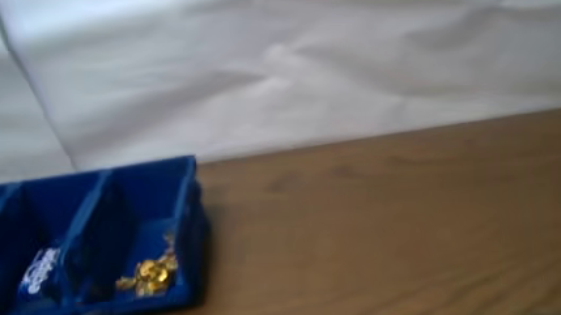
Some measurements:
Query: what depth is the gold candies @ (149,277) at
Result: Depth: 0.415 metres.
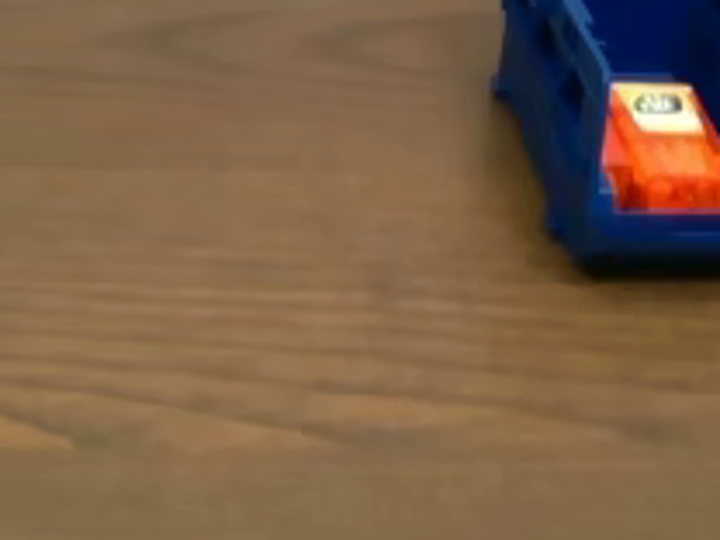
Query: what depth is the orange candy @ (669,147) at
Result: Depth: 0.408 metres.
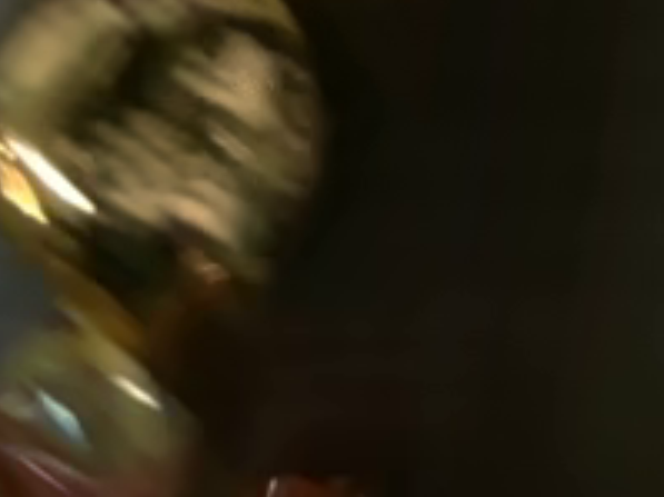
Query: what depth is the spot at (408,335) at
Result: Depth: 0.087 metres.
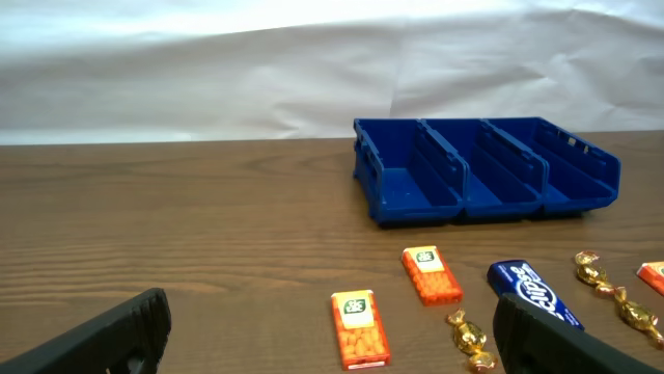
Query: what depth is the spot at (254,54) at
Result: Depth: 0.544 metres.
